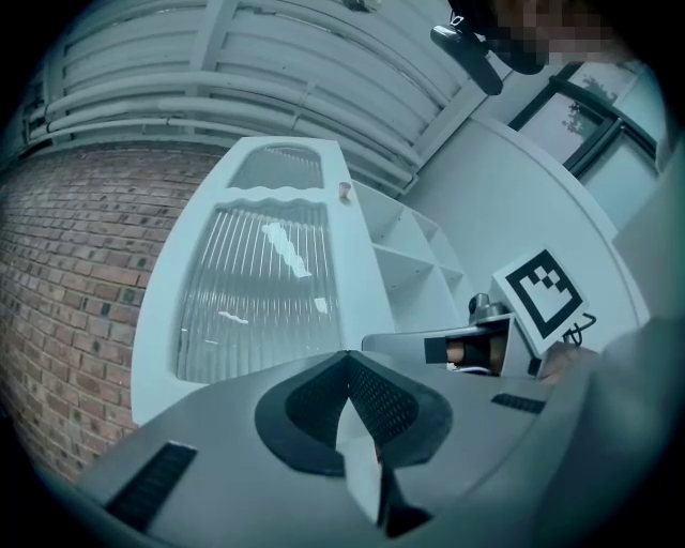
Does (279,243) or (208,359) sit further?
(279,243)

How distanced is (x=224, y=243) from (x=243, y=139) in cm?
39.8

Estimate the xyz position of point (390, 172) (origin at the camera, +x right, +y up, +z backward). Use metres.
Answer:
(0.359, 0.782, -1.128)

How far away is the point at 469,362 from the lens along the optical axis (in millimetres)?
91

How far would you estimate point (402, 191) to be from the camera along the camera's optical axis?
4.259ft

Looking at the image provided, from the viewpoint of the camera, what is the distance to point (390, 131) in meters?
1.155

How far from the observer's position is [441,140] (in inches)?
41.01

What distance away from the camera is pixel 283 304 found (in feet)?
0.567

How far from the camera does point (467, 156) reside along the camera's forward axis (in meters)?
0.922

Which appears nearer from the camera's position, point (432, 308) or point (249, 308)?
point (249, 308)

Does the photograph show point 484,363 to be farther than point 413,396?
Yes

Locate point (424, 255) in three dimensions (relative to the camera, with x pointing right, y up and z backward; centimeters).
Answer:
(30.7, 6.5, -58.1)

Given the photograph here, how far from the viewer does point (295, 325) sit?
166 mm

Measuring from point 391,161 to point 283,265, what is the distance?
5.552ft

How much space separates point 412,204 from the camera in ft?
4.564

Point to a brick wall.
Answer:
(75,322)

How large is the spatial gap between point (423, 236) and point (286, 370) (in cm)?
67.7

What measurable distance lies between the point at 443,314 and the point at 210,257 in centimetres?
62.1
